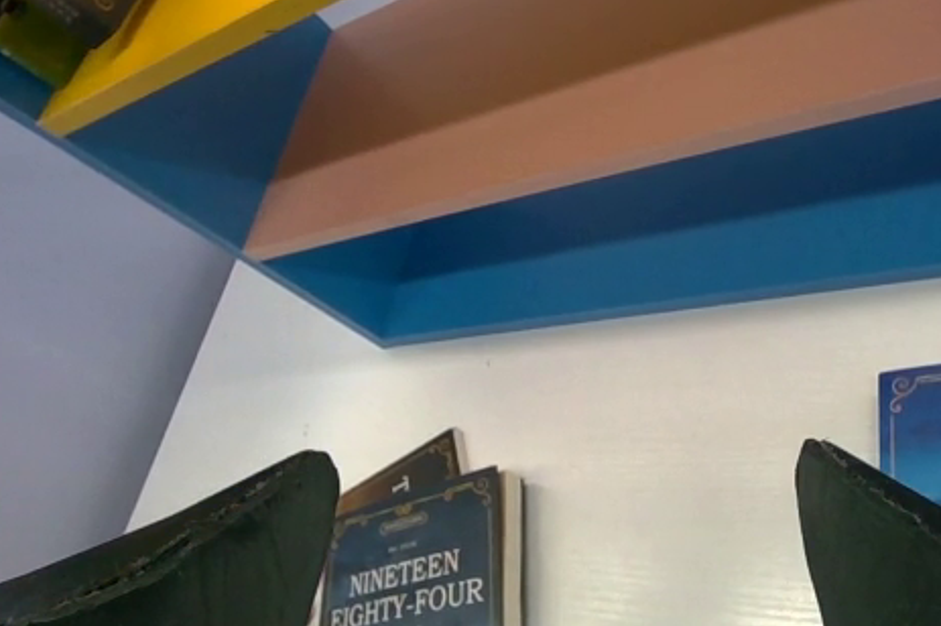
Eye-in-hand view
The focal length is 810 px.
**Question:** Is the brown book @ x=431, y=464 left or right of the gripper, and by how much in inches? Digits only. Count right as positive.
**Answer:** -3.8

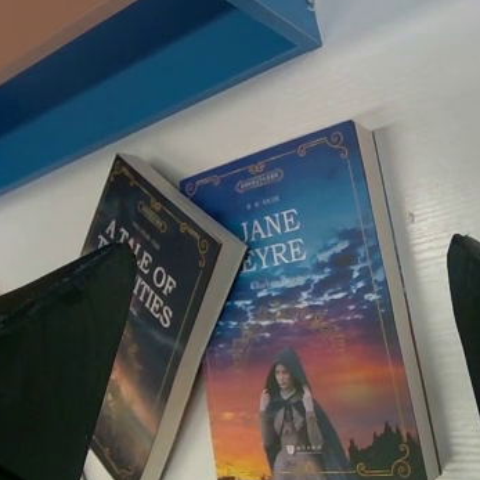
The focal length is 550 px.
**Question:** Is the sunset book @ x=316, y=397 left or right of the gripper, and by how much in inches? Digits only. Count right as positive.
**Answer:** 0.4

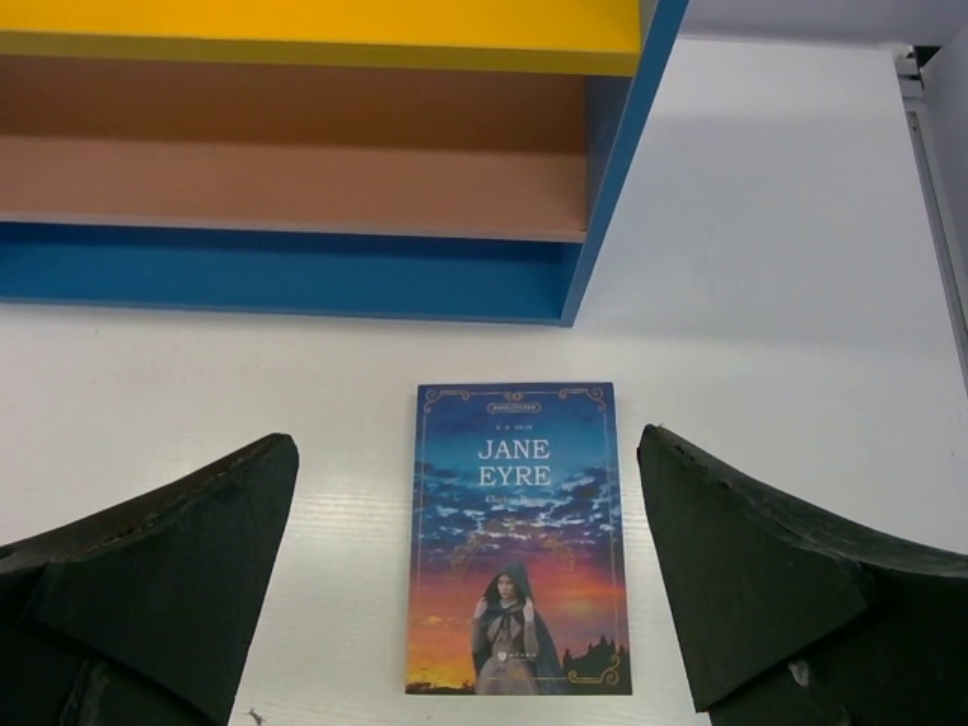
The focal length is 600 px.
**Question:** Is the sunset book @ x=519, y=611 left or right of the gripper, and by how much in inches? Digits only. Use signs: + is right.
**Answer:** 1.1

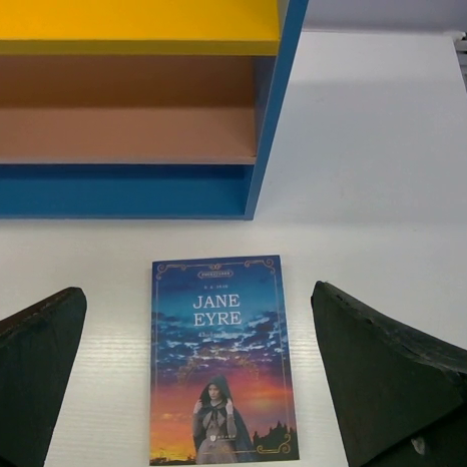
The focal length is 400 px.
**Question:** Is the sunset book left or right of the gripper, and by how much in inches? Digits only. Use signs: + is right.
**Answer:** 0.6

